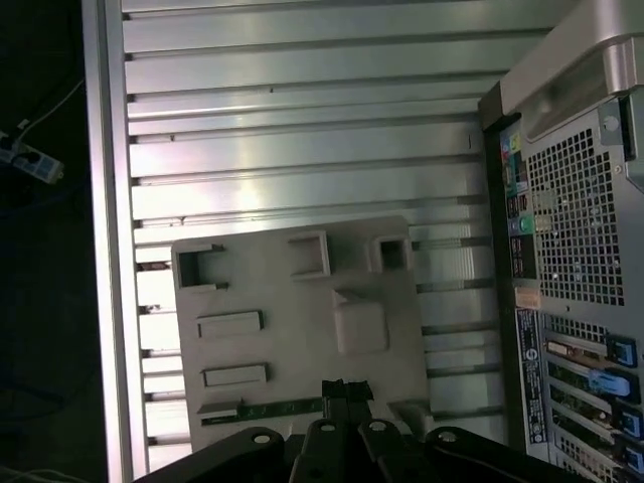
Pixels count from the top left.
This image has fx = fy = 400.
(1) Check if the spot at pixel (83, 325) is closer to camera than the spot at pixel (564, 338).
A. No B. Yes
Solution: A.
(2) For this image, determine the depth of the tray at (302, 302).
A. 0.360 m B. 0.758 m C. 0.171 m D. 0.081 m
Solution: A.
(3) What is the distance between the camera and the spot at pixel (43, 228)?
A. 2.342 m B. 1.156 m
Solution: B.
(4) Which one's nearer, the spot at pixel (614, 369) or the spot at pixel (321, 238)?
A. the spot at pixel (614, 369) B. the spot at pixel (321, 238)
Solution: A.
